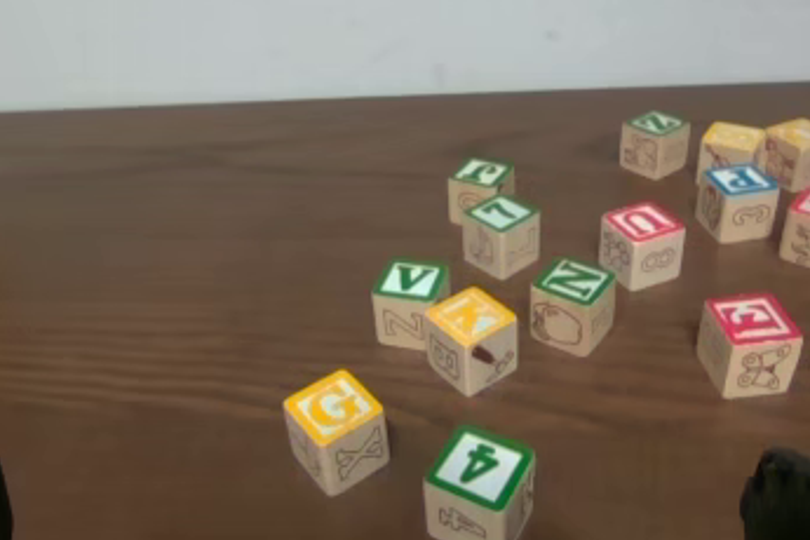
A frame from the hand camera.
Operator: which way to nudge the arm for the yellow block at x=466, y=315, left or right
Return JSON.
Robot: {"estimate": "right"}
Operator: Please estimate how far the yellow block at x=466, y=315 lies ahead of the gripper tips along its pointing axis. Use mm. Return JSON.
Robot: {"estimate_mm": 212}
